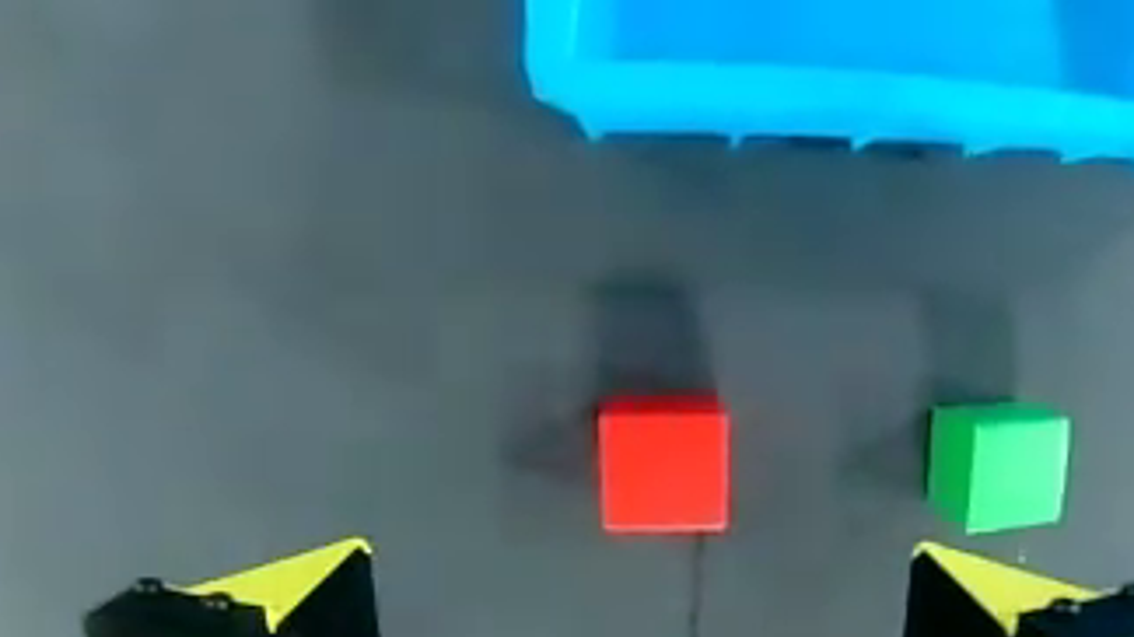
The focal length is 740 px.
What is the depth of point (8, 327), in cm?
19.4
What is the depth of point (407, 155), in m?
0.196
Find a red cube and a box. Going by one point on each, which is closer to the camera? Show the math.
Red cube: at (666, 460), depth ≈ 17.1 cm
Box: at (922, 99), depth ≈ 12.6 cm
Compare the depths: 12.6 < 17.1
Answer: box
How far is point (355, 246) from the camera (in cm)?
19.6
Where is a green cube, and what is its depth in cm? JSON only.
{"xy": [999, 467], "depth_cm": 16.8}
